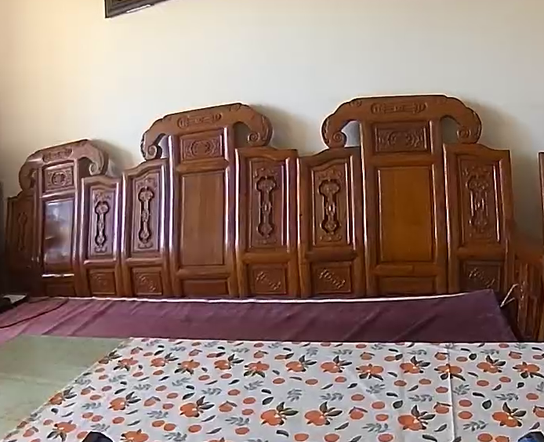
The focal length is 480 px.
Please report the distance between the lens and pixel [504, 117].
146 centimeters
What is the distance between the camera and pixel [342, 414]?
66 centimeters
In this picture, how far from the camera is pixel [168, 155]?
180 centimeters
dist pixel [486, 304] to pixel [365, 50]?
93 centimeters
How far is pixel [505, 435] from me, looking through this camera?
55 centimeters
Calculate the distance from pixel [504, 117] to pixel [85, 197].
163 centimeters
